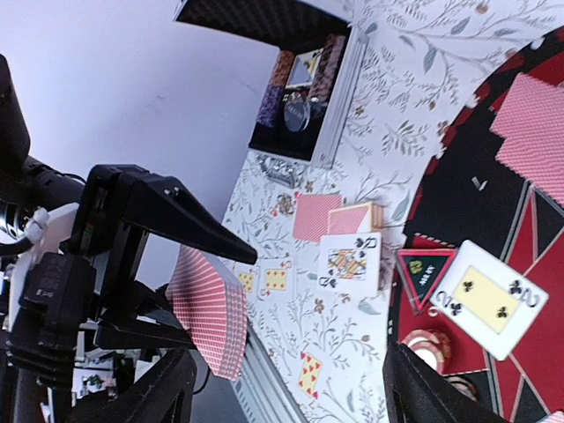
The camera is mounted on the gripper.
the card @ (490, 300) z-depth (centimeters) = 19.2
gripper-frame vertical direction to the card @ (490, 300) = down
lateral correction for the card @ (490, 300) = right
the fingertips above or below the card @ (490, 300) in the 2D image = below
